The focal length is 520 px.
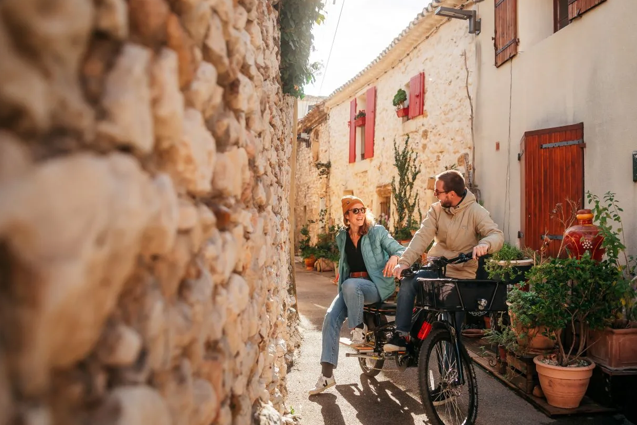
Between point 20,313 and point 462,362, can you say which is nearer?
point 20,313

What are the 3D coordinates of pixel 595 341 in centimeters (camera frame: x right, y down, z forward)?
(223, 104, 410)

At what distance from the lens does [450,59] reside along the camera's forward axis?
28.4 feet

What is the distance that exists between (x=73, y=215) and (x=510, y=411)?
13.1ft

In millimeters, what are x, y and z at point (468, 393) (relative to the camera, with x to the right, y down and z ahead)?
(1001, 1200, 3422)

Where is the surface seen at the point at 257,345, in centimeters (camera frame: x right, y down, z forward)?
(-26, 57, 224)

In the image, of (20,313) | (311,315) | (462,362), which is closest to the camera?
(20,313)

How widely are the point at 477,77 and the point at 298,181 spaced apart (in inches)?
478

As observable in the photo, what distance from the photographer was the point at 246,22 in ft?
6.45

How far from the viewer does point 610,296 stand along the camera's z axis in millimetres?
3929

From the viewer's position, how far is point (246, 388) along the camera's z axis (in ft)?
6.40

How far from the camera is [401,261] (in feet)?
12.6

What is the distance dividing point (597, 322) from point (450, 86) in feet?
18.2

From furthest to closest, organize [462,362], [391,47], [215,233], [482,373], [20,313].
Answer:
1. [391,47]
2. [482,373]
3. [462,362]
4. [215,233]
5. [20,313]

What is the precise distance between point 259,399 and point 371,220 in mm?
2600

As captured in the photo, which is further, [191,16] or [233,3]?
[233,3]

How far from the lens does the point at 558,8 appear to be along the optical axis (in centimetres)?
656

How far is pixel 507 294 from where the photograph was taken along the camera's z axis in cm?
420

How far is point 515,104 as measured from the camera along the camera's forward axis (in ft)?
22.3

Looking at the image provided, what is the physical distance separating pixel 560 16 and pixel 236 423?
22.2 feet

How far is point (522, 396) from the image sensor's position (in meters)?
4.28

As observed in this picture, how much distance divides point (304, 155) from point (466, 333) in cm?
1331

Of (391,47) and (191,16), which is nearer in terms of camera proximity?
(191,16)
